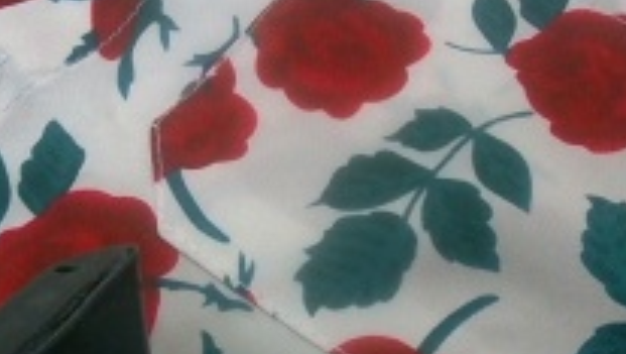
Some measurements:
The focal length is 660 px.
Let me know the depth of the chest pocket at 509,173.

I'd estimate 11.2 cm.

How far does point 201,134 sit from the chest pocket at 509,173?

Approximately 5.5 cm.

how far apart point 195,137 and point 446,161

Straight line: 4.5 cm.

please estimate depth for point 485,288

10.2 cm, roughly.

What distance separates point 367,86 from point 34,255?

Roughly 6.4 cm.

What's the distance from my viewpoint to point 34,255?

The camera is 11.1 cm from point 34,255.

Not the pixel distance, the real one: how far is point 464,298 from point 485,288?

That's roughly 0.4 cm.

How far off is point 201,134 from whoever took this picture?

12.1 cm or so.

